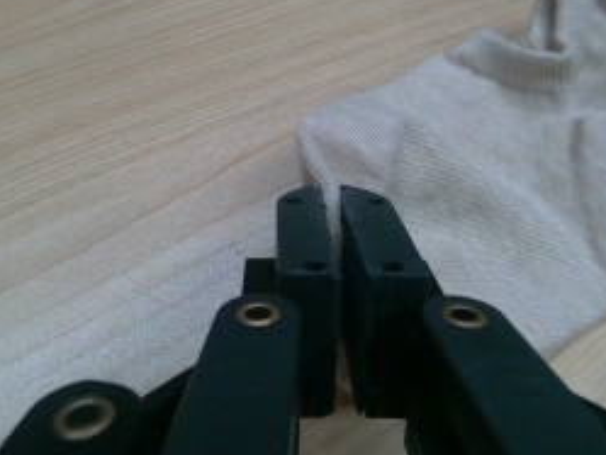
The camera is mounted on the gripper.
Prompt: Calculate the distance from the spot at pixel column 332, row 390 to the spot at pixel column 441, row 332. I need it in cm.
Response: I get 2.3 centimetres.

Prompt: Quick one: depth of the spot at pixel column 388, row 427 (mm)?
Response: The spot at pixel column 388, row 427 sits about 113 millimetres away.

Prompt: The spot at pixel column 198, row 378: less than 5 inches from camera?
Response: Yes.

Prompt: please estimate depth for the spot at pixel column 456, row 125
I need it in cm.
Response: That's 15.3 centimetres.

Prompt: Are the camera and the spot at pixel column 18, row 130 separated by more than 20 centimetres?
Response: No.

